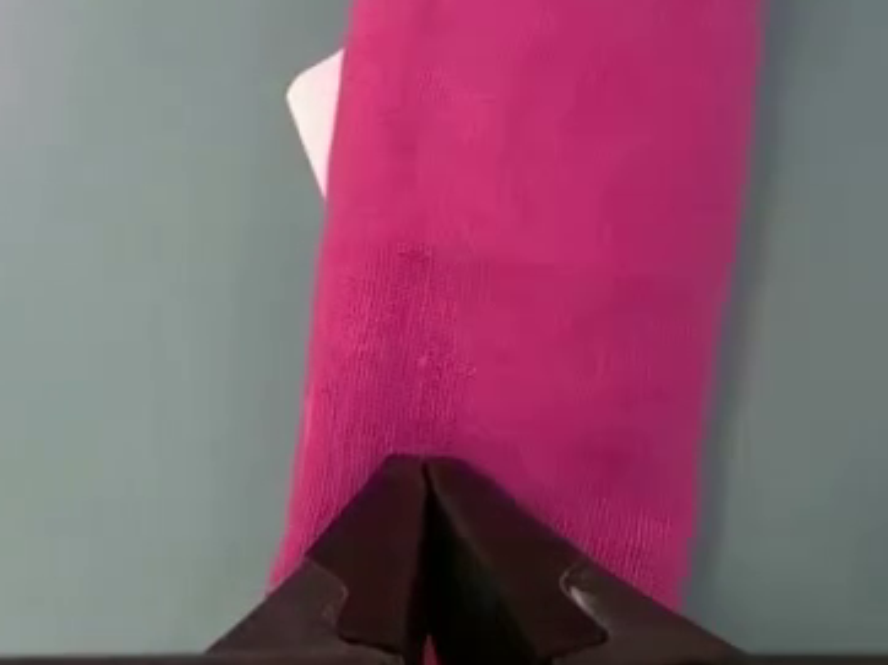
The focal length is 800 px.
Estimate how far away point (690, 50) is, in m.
0.14
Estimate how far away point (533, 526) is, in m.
0.08
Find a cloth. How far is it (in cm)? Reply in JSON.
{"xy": [543, 131], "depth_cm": 13.4}
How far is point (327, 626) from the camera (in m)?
0.06
